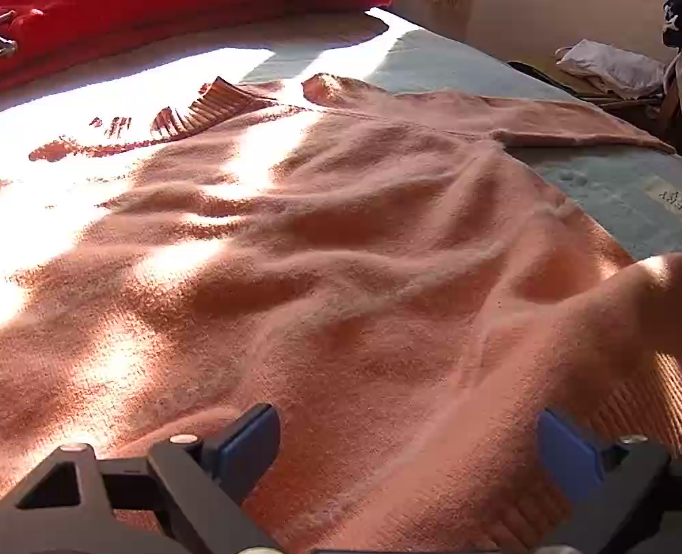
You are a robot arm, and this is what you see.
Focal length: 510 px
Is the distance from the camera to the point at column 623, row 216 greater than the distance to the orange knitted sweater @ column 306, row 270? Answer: Yes
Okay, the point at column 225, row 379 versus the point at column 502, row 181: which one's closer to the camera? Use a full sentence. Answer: Between the point at column 225, row 379 and the point at column 502, row 181, the lens is nearest to the point at column 225, row 379.
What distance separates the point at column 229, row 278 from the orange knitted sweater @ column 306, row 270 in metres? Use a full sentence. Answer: Measured in 3D, the distance from the point at column 229, row 278 to the orange knitted sweater @ column 306, row 270 is 0.043 m.
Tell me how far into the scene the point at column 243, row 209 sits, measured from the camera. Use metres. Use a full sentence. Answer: The distance from the camera to the point at column 243, row 209 is 0.322 m.
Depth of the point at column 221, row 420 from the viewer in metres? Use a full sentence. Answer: The camera is separated from the point at column 221, row 420 by 0.212 m.
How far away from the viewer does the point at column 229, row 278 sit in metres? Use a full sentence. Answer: Seen from the camera, the point at column 229, row 278 lies at a depth of 0.272 m.
